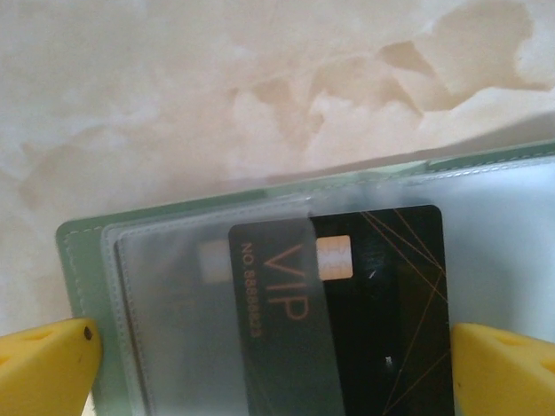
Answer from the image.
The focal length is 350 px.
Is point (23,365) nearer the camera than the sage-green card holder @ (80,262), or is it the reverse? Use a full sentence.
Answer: Between point (23,365) and the sage-green card holder @ (80,262), the one closer to the camera is point (23,365).
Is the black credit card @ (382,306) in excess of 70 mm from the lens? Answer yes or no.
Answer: Yes.
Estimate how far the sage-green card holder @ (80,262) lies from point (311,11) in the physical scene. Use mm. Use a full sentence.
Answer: The 3D distance between point (311,11) and the sage-green card holder @ (80,262) comes to 93 mm.
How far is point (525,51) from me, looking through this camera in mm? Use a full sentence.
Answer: The distance between the lens and point (525,51) is 95 mm.
